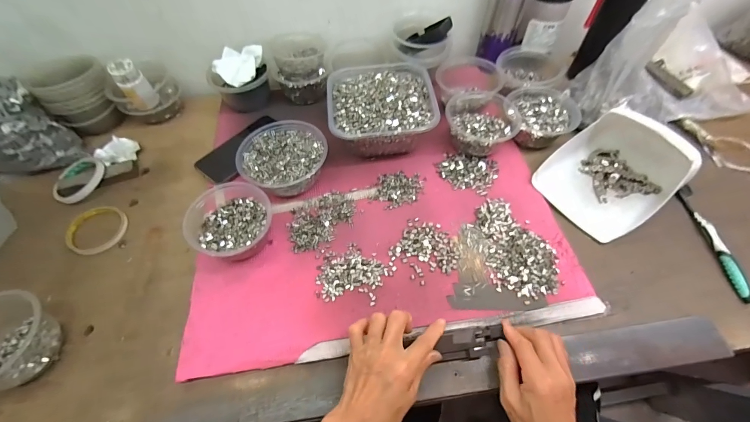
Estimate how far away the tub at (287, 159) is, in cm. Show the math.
Edges: (235, 158), (326, 157)
True size ≈ 14.8 cm
Size in the image = √((326 - 235)² + (158 - 157)²) = 91 px
Focal length ≈ 330 px
Distance = focal length × true size / size in the image = 330 × 14.8 / 91 = 53.7 cm
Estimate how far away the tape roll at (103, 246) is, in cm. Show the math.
Edges: (65, 243), (127, 218)
True size ≈ 10.6 cm
Size in the image = √((127 - 65)² + (243 - 218)²) = 67 px
Distance = focal length × true size / size in the image = 330 × 10.6 / 67 = 52.2 cm
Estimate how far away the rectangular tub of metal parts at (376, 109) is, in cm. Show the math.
Edges: (326, 109), (439, 109)
True size ≈ 19.4 cm
Size in the image = 439 - 326 = 113 px
Distance = focal length × true size / size in the image = 330 × 19.4 / 113 = 56.7 cm
